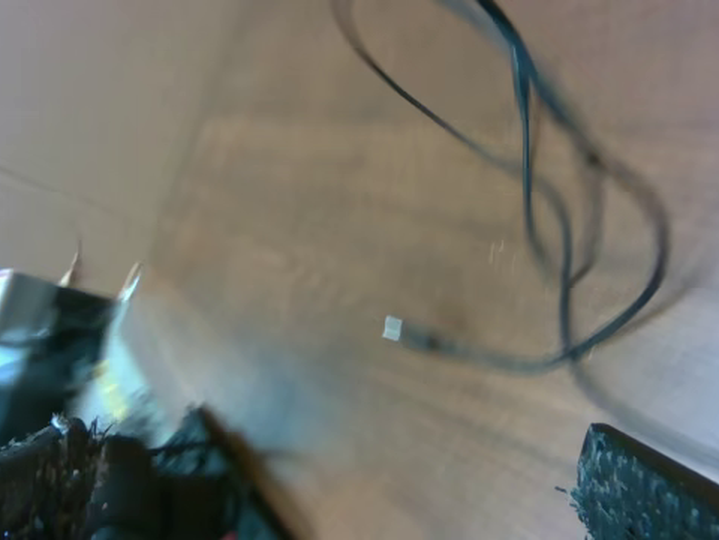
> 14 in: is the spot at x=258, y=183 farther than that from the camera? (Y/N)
Y
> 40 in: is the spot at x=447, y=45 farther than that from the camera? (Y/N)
N
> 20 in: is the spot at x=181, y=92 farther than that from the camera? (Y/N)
Y
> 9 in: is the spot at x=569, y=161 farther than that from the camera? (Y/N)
Y
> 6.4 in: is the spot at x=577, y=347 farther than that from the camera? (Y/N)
Y
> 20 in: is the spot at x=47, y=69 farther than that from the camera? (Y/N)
Y
